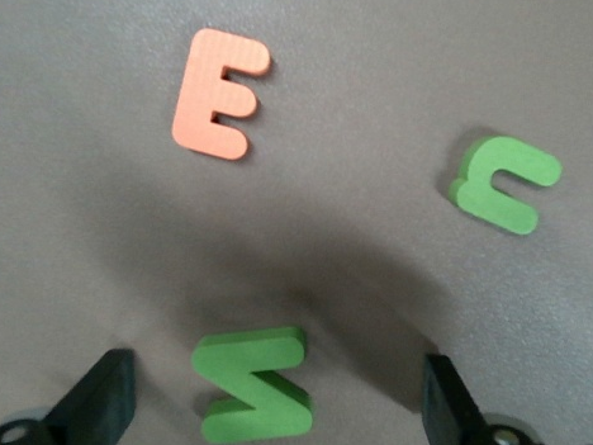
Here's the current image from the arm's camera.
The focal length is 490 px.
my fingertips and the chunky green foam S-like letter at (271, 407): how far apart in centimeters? 2.4 centimetres.
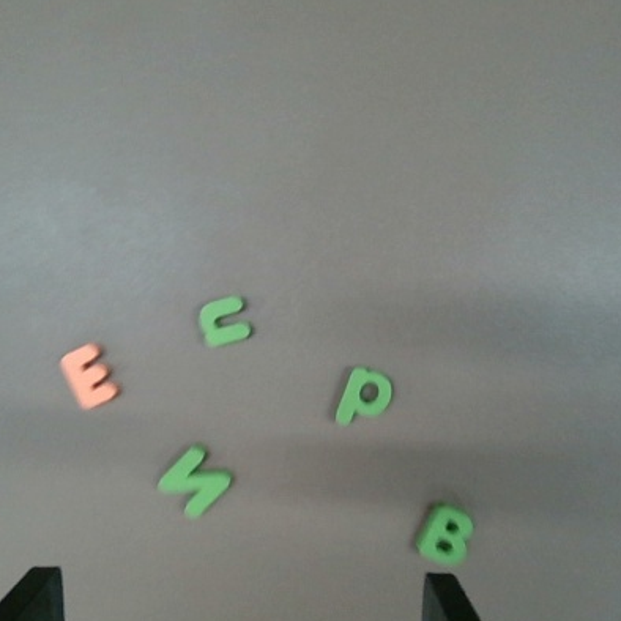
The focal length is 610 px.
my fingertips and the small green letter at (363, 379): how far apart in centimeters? 18.5 centimetres.
